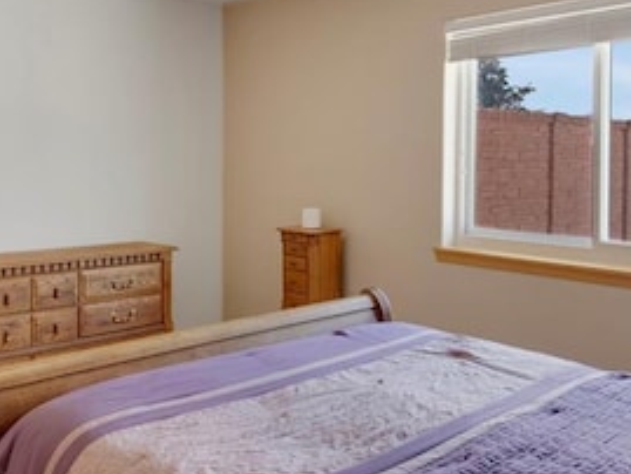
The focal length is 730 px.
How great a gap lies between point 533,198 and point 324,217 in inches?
51.2

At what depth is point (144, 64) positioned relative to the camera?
465 cm

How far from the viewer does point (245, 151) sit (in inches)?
195

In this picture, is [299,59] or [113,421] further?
[299,59]

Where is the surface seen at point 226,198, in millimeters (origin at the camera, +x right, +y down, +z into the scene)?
(-631, -285, 5134)

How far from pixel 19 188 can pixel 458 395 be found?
3104 millimetres

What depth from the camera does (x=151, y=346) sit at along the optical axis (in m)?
2.24

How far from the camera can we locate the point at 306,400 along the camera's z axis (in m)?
1.95

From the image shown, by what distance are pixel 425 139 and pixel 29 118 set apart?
90.3 inches

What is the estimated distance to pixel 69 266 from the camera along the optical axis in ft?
12.9

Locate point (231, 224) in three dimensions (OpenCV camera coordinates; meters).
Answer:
(-0.59, -0.10, 5.11)

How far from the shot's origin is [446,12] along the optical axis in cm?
364

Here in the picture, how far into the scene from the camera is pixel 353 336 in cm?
259

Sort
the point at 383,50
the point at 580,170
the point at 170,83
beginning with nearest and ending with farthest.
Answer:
the point at 580,170
the point at 383,50
the point at 170,83

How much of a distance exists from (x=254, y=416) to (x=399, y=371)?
0.57 m

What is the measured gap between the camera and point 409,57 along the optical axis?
3.83 m

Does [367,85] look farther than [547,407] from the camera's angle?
Yes

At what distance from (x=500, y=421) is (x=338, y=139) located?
8.66 ft

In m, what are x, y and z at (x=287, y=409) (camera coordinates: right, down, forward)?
(-0.07, 0.42, 1.88)

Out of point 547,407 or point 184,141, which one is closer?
point 547,407

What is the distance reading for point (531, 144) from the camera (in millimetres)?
3549

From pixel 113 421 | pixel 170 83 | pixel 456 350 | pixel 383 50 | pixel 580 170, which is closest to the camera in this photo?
pixel 113 421

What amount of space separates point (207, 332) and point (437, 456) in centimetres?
100
